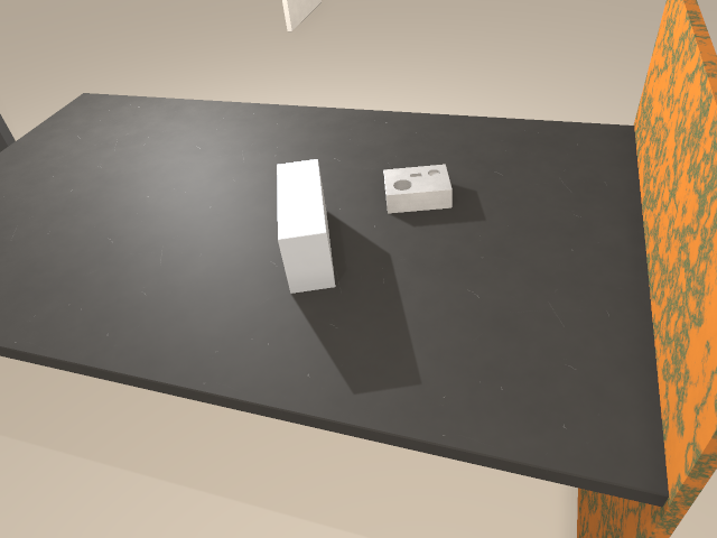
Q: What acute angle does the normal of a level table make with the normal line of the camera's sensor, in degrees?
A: 48 degrees
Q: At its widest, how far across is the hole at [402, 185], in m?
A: 0.036 m
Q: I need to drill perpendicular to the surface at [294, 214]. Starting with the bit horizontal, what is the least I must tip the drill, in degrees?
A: 90 degrees
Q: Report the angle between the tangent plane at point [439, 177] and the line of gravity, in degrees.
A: 83 degrees
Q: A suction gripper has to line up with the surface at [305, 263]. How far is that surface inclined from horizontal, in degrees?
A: 90 degrees
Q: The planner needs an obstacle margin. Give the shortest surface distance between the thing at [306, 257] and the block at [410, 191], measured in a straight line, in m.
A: 0.119 m
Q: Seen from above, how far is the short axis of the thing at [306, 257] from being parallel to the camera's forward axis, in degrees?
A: 83 degrees
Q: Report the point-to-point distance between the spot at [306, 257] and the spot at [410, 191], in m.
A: 0.280 m
